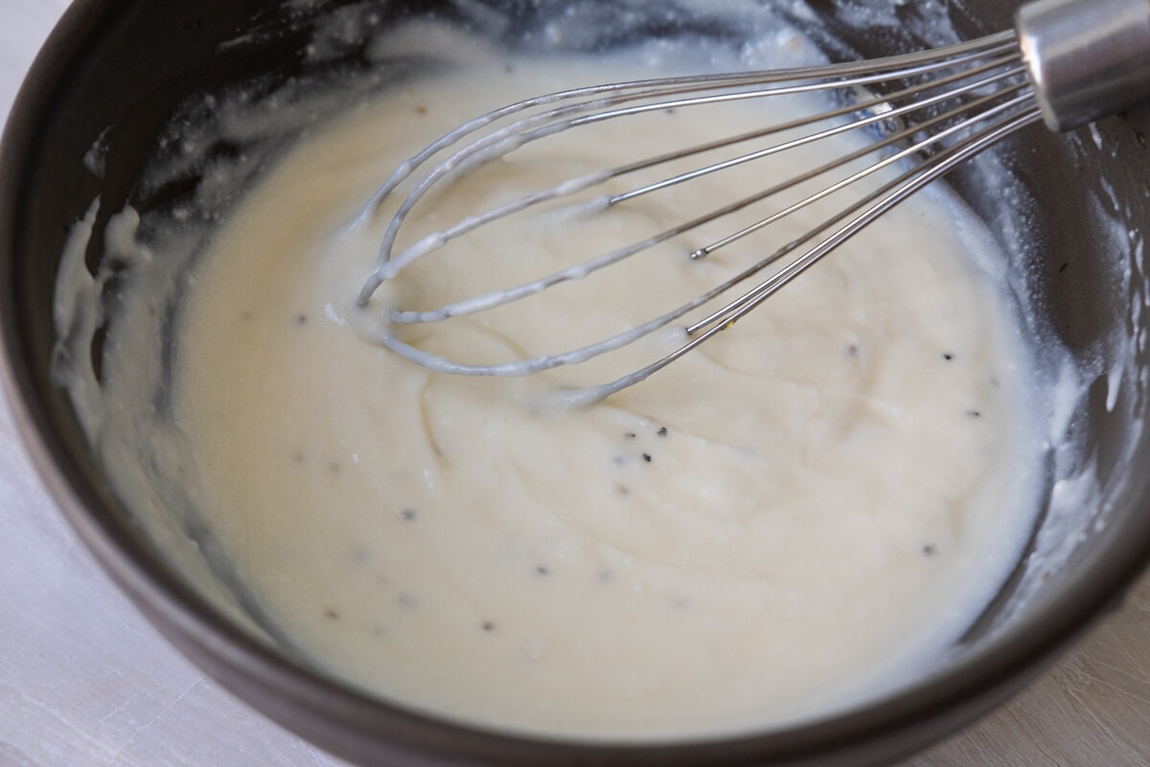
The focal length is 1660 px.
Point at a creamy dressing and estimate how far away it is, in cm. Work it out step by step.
Location: (629, 492)
Opposite edges: (180, 388), (1036, 506)
Size in pixels = √((1036 − 180)² + (506 − 388)²) = 864 px
Actual size ≈ 12.9 cm
Distance = focal length × actual size / size in pixels = 1660 × 12.9 / 864 = 24.8 cm
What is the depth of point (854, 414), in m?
0.255
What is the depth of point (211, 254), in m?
0.266
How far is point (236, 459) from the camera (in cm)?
24.6
